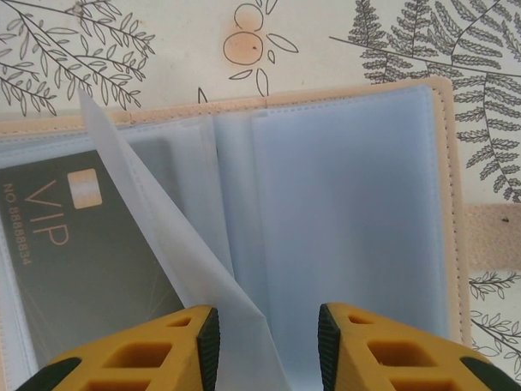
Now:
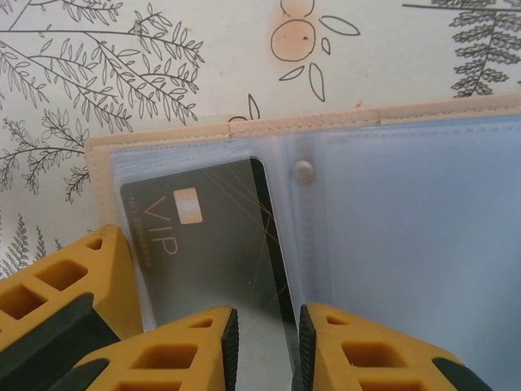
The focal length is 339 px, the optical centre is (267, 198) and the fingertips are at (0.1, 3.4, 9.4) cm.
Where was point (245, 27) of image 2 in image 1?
[200, 29]
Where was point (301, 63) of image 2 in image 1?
[249, 67]
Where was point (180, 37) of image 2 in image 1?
[129, 27]
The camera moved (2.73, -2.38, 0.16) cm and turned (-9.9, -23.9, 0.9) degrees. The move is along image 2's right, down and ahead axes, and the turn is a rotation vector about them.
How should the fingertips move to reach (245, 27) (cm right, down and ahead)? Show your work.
In image 1: (200, 29)
Lens distortion: small
Without the rotation = (200, 29) rotated by (9.9, 23.9, -0.9) degrees = (341, -53)
Parallax in x = 341 - 245 = 96 px
Pixels from centre = 341 - 267 = 74 px
Depth = (focal length · move right - pixels from centre · move ahead) / parallax = (339 · 2.73 - 74 · 0.16) / 96 = (925.47 - 11.84) / 96 = 913.63 / 96 = 9.5 cm
Right of the camera = (x - centre x) · depth / focal length = (245 - 267) · 9.5 / 339 = -0.6 cm
Down from the camera = (y - centre y) · depth / focal length = (27 - 198) · 9.5 / 339 = -4.8 cm
Offset = (right, down, depth) - fingertips = (-0.6, -4.8, 9.5) - (0.1, 3.4, 9.4) = (-0.7, -8.2, 0.1) cm
Would the fingertips close on that exact spot? no
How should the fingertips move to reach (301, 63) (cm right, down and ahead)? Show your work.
In image 1: (249, 67)
Lens distortion: small
Without the rotation = (249, 67) rotated by (9.9, 23.9, -0.9) degrees = (399, -20)
Parallax in x = 399 - 301 = 98 px
Pixels from centre = 399 - 267 = 132 px
Depth = (focal length · move right - pixels from centre · move ahead) / parallax = (339 · 2.73 - 132 · 0.16) / 98 = (925.47 - 21.12) / 98 = 904.35 / 98 = 9.2 cm
Right of the camera = (x - centre x) · depth / focal length = (301 - 267) · 9.2 / 339 = 0.9 cm
Down from the camera = (y - centre y) · depth / focal length = (63 - 198) · 9.2 / 339 = -3.7 cm
Offset = (right, down, depth) - fingertips = (0.9, -3.7, 9.2) - (0.1, 3.4, 9.4) = (0.8, -7.1, -0.2) cm
Would the fingertips close on that exact spot? no
